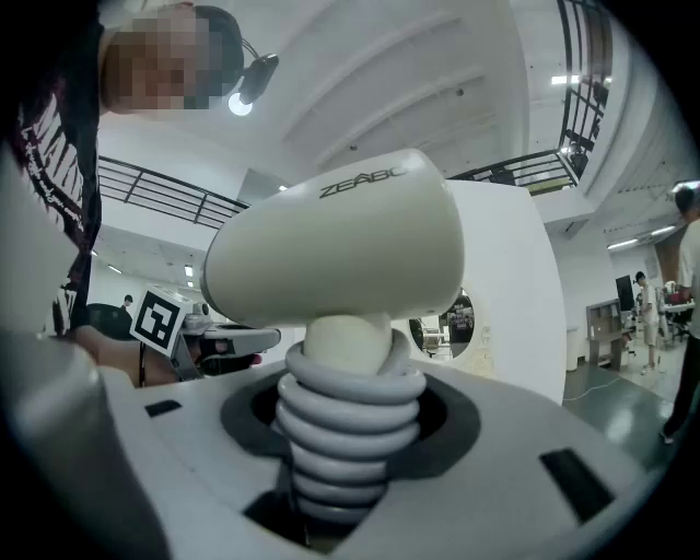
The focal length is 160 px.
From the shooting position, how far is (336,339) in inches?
2.70

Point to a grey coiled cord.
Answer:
(346, 434)

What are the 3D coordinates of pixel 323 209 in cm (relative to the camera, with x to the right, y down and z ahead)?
(-1.2, -3.0, 7.0)

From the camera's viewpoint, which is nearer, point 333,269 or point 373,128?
point 333,269

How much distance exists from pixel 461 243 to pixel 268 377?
10.8 cm

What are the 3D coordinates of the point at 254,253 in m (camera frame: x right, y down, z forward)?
(-0.049, -0.012, 0.078)

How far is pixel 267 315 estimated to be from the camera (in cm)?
9.0

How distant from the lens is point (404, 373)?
2.58 inches

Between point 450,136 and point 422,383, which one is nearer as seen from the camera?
point 422,383

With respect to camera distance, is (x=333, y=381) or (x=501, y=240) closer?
(x=333, y=381)

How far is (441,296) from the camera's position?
72 millimetres

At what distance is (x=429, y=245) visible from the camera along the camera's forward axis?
6.0cm

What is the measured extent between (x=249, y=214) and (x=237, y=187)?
4.705m

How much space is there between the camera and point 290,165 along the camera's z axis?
411.6 centimetres

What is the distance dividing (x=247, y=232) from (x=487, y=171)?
4.083 m

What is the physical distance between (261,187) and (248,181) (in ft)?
1.293

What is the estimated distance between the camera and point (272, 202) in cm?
8.4

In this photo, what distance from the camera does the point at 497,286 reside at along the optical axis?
79.7 cm
